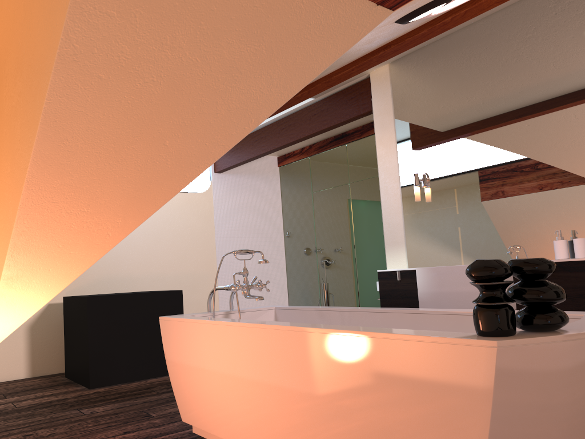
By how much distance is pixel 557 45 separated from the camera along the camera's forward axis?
307cm

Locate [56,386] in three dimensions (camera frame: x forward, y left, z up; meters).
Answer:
(4.42, 2.06, -1.28)

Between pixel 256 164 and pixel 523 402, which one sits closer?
pixel 523 402

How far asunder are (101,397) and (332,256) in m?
3.18

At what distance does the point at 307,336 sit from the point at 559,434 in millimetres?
843

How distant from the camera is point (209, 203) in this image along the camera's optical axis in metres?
6.34

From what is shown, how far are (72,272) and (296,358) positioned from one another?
35.5 inches

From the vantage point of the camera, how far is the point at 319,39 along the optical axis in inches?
54.9

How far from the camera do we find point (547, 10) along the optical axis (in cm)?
313

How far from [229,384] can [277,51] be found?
1.52 metres

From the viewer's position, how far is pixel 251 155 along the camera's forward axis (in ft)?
18.9

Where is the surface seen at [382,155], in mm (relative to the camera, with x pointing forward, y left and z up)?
(4171, -741, 696)

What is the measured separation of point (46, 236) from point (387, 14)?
127cm

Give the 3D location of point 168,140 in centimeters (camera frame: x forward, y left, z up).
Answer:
(150, 37, 29)

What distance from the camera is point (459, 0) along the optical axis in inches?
83.0

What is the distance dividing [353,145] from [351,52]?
346 centimetres

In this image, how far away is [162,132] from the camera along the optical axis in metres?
1.47

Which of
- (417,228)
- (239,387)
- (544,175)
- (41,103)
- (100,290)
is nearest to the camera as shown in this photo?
(41,103)

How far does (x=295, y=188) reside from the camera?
6.77m

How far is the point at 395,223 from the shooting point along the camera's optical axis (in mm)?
4053

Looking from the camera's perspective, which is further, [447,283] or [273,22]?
[447,283]

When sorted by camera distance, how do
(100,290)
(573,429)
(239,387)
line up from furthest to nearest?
1. (100,290)
2. (239,387)
3. (573,429)

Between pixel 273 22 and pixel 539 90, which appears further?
pixel 539 90
